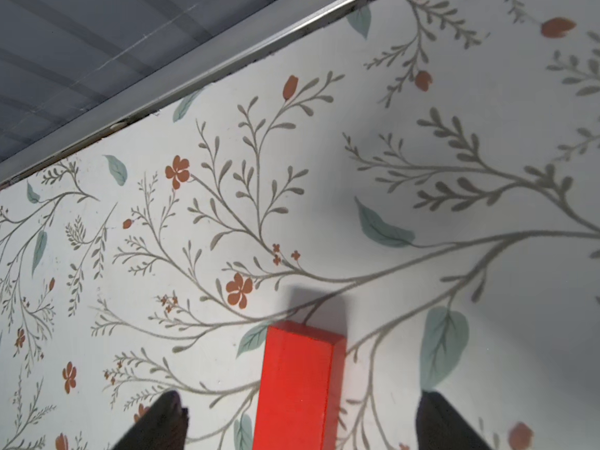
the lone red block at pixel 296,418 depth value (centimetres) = 13
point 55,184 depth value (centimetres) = 26
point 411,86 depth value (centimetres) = 14
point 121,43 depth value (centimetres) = 23
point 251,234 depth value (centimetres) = 17
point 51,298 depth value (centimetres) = 25
